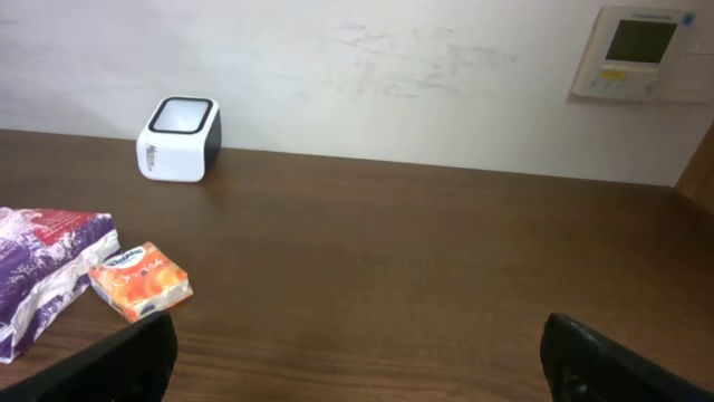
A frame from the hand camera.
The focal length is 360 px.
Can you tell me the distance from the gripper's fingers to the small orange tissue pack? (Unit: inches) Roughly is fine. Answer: 11 inches
